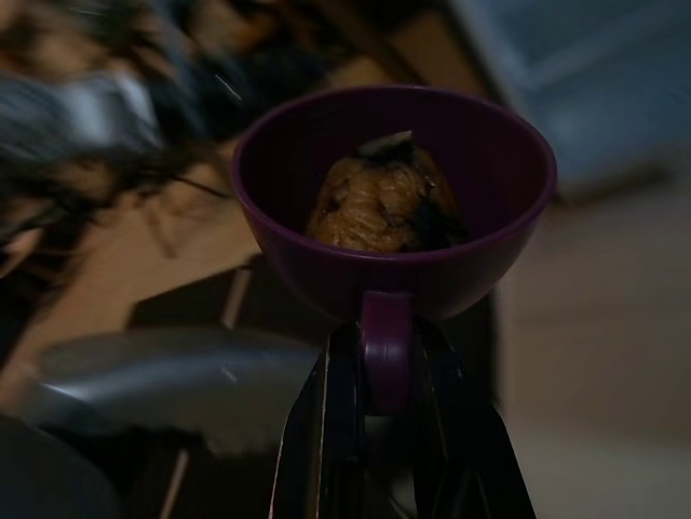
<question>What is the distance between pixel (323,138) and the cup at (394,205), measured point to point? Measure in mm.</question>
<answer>approx. 44 mm</answer>
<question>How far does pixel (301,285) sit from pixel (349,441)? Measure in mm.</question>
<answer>approx. 55 mm</answer>
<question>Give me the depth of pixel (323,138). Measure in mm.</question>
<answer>approx. 154 mm</answer>
